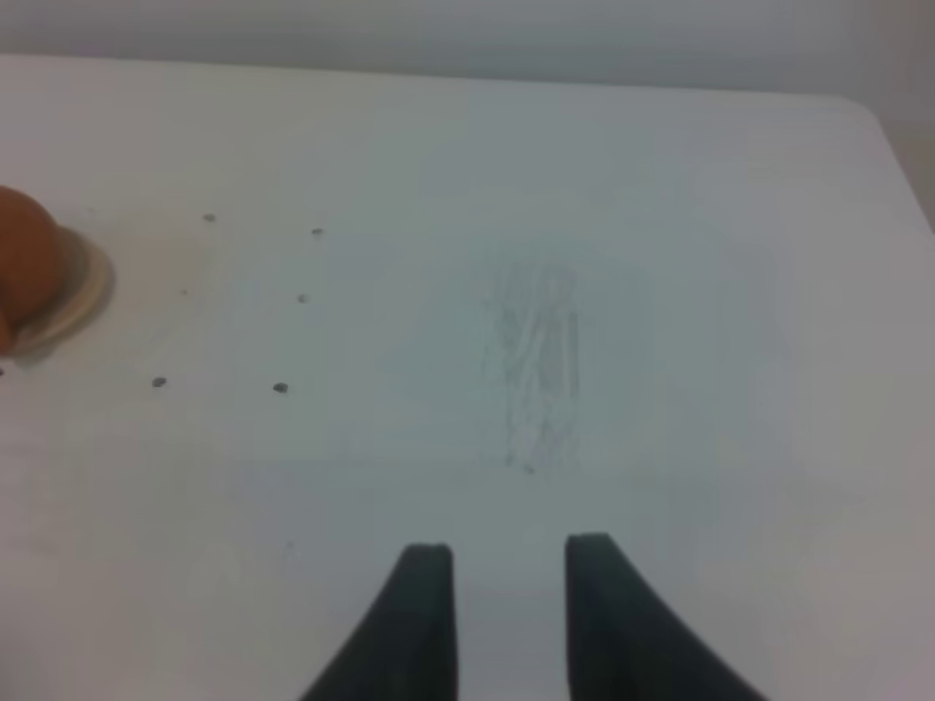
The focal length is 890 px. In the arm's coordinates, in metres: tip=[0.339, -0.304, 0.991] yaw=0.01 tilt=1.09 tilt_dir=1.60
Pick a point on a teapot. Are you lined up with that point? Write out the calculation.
Teapot: pixel (27, 265)
Going straight down, the gripper lands: below the image
Offset right in the image ~ -0.232 m
Offset up in the image ~ 0.288 m
Image right, in the arm's axes = (cos(yaw), sin(yaw)) = (cos(0.01), sin(0.01)) = (1.000, 0.010)
Image up, in the arm's axes = (-sin(yaw), cos(yaw)) = (-0.010, 1.000)
Move = offset right * image right + offset up * image up = -0.232 * (1.000, 0.010) + 0.288 * (-0.010, 1.000) = (-0.235, 0.286) m
Target = tip + move = (0.339, -0.304) + (-0.235, 0.286) = (0.104, -0.018) m
Length of the move = sqrt((-0.235)**2 + 0.286**2) = 0.370 m
Lined up (within 0.02 m)? 0.370 >= 0.02, so no
